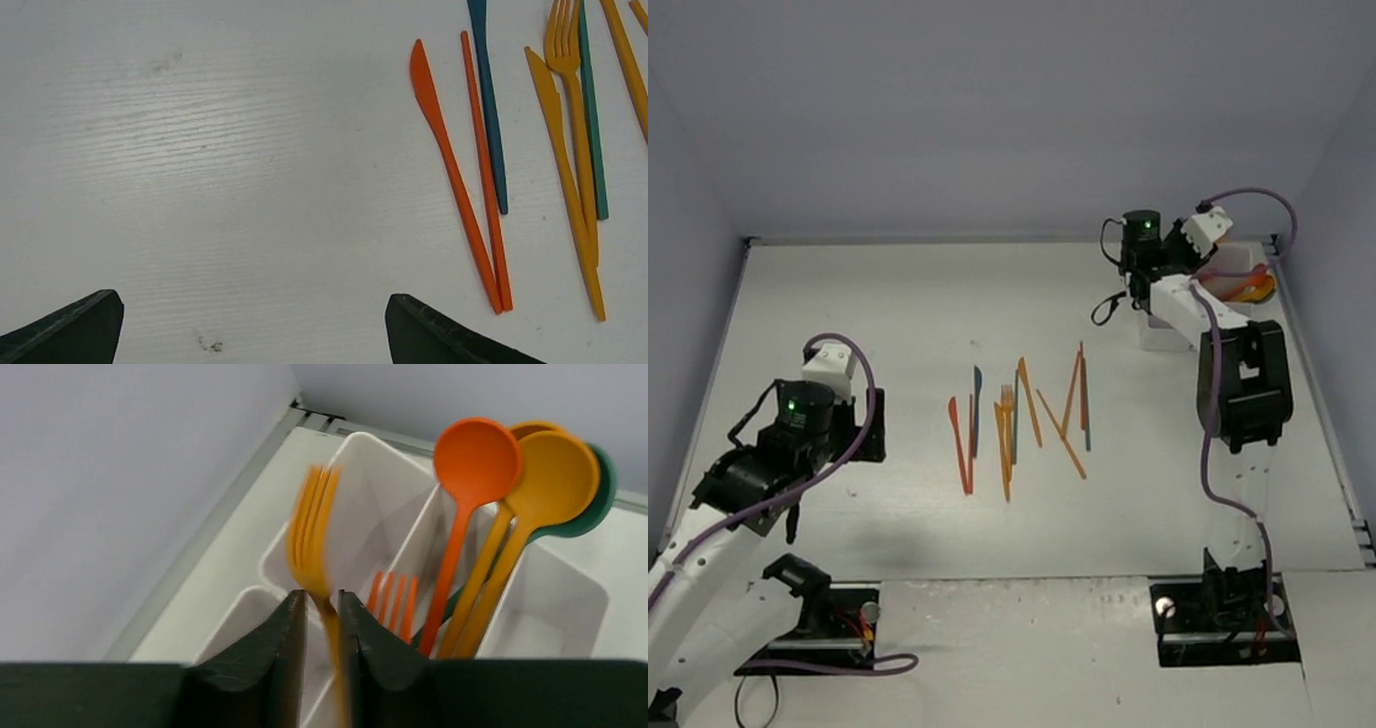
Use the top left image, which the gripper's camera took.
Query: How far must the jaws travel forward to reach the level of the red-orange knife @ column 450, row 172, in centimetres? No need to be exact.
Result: Around 15 cm
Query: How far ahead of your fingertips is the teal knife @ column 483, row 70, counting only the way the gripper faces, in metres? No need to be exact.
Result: Around 0.21 m
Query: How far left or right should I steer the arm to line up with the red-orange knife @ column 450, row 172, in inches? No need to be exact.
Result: Right: 5 in
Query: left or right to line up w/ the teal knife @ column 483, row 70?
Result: Right
